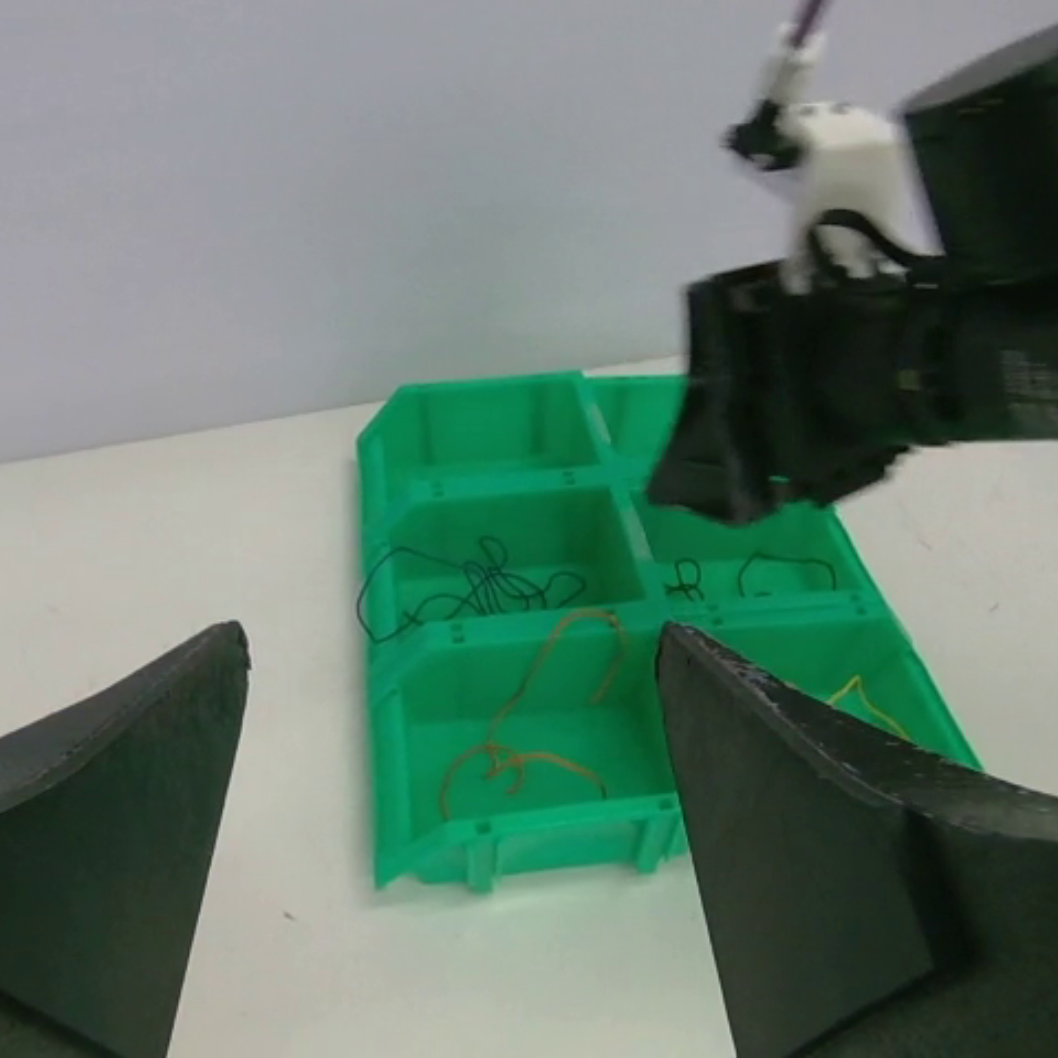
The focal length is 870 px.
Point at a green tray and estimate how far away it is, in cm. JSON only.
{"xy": [510, 523], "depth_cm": 58.7}
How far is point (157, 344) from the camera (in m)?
0.67
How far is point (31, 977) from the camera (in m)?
0.08
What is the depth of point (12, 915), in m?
0.07
